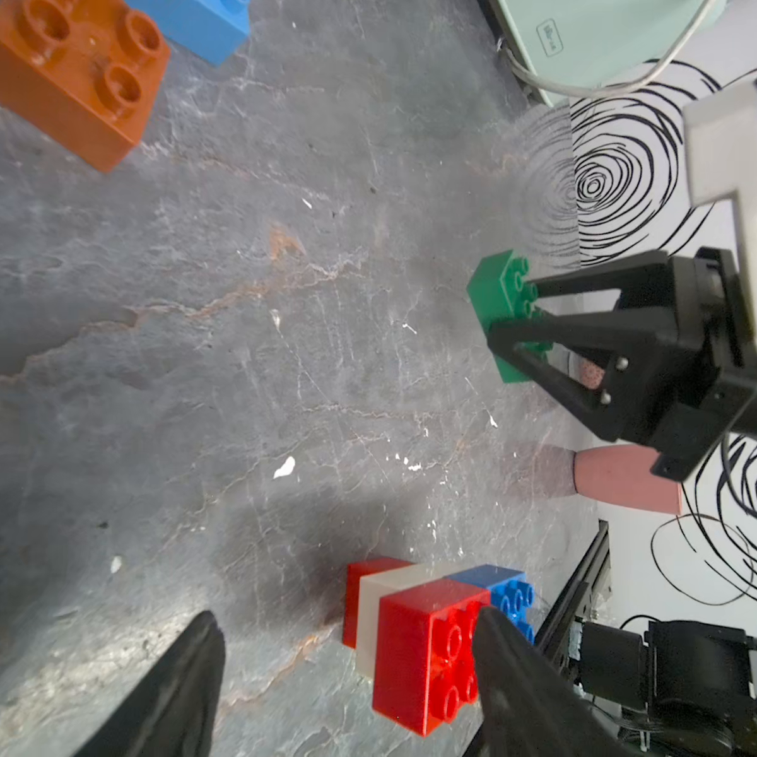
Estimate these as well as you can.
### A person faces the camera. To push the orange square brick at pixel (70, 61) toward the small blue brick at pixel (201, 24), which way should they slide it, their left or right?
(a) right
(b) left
b

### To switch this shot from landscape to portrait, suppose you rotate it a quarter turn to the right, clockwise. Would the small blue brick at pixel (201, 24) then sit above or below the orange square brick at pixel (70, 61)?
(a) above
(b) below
b

